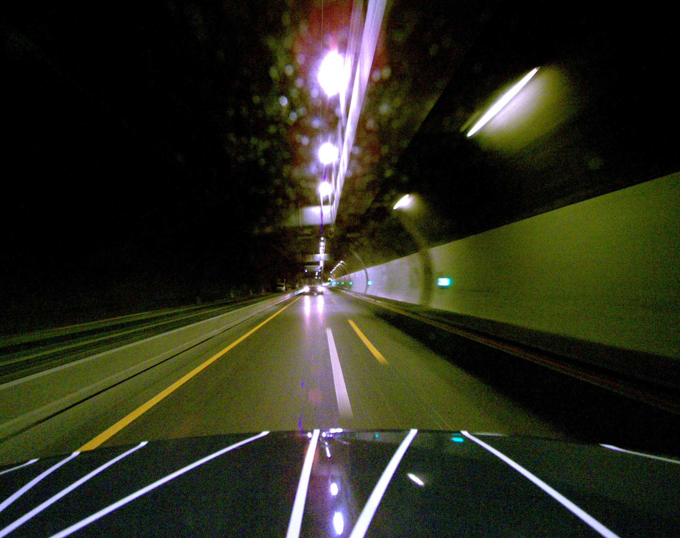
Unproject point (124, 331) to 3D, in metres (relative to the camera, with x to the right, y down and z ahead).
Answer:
(-8.62, 2.47, 10.67)

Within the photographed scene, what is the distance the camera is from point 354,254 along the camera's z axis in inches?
1470

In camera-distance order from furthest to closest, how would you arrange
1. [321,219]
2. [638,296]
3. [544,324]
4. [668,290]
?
1. [321,219]
2. [544,324]
3. [638,296]
4. [668,290]

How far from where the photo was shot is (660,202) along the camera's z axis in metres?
5.33

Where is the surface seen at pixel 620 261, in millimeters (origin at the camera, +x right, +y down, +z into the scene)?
(5416, -118, 6087)

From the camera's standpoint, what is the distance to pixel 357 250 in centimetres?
3323

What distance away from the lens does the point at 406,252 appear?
1881cm

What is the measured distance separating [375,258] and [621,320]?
22.2 meters

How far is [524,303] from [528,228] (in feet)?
6.87

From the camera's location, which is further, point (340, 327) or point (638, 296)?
point (340, 327)

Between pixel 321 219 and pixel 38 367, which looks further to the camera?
pixel 321 219

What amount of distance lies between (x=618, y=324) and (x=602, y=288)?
0.82 meters

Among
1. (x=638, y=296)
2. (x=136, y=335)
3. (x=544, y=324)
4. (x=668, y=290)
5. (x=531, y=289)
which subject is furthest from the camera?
(x=136, y=335)

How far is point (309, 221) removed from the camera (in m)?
18.7

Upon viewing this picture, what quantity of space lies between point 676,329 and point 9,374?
40.6 ft

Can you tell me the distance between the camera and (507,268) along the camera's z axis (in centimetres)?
950

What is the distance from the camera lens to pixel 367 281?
36704mm

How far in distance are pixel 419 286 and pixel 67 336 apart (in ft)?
54.3

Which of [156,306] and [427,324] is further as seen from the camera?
[156,306]

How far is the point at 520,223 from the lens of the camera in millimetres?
8513

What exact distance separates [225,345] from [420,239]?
11.5 m

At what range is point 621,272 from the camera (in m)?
6.07

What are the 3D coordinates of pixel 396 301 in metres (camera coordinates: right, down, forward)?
(3.85, 2.30, 20.27)
